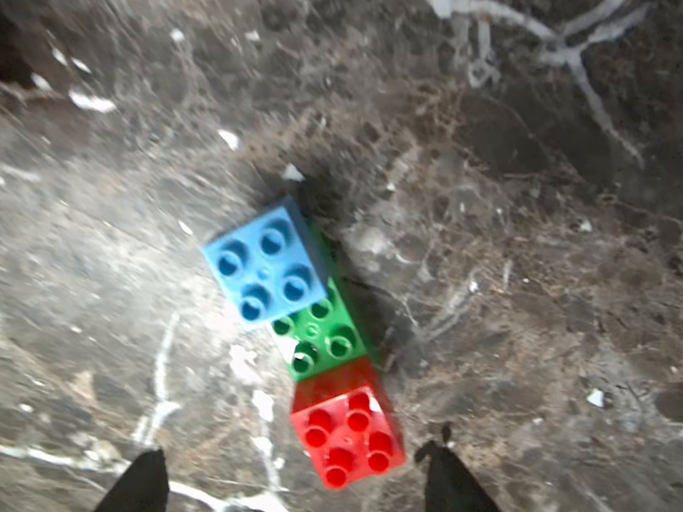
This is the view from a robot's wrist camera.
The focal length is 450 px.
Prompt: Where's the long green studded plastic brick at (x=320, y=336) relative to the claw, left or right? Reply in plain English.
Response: I'm going with right.

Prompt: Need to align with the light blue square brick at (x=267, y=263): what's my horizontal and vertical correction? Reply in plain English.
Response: Slide 0.3 inches left and 0.4 inches up.

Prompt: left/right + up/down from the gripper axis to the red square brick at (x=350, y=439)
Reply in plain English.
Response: Aligning the claw with the red square brick at (x=350, y=439) in the tool frame takes 0.8 inches right and 1.9 inches down.

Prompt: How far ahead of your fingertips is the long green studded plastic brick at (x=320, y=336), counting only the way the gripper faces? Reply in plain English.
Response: About 2.8 inches along the axis.

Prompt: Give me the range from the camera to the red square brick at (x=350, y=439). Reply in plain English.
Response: Around 6.2 inches.

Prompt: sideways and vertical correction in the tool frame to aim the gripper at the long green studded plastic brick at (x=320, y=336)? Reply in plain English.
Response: Aligning the claw with the long green studded plastic brick at (x=320, y=336) in gripper coordinates takes 0.5 inches right and 1.0 inches down.

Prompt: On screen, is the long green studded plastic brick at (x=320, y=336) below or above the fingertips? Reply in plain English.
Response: The long green studded plastic brick at (x=320, y=336) appears above the fingertips in the picture.

